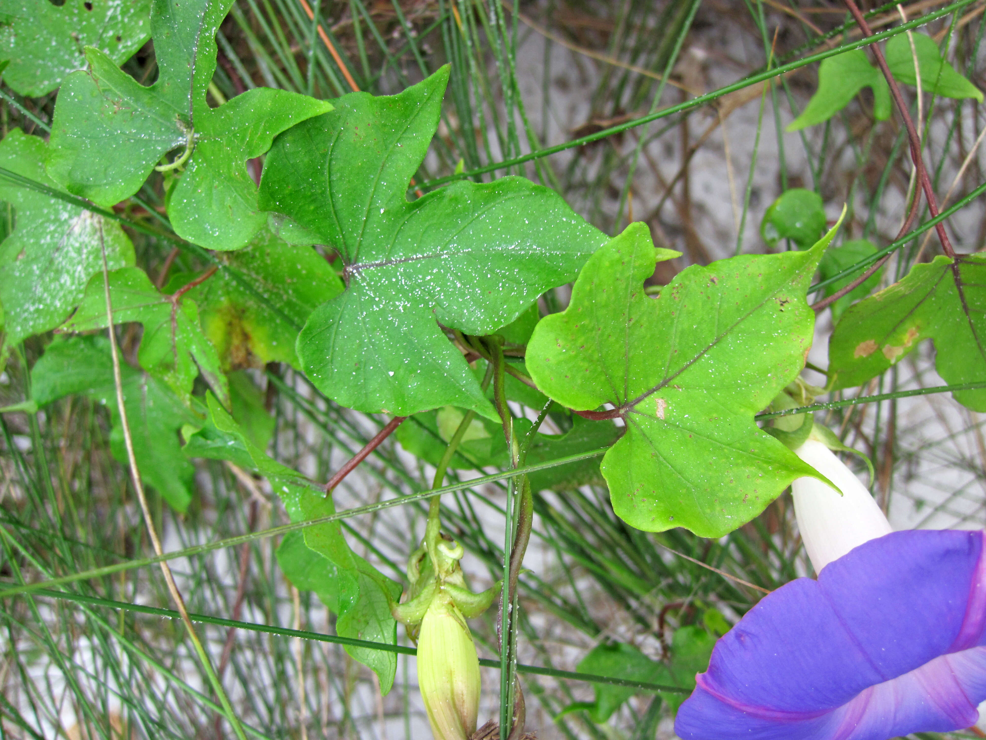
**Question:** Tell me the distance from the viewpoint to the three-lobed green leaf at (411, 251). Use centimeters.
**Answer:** 19.2 centimetres

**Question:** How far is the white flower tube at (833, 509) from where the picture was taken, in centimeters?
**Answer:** 19.3 centimetres

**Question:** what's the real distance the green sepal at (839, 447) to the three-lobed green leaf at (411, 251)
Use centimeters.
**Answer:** 10.5 centimetres

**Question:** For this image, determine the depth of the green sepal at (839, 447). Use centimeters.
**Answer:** 19.9 centimetres

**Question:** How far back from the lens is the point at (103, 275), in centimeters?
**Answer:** 22.4 centimetres

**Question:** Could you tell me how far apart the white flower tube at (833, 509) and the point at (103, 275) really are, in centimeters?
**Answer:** 18.3 centimetres

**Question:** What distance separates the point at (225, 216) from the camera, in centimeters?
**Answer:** 19.1 centimetres

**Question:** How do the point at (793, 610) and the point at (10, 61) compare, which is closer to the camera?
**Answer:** the point at (793, 610)

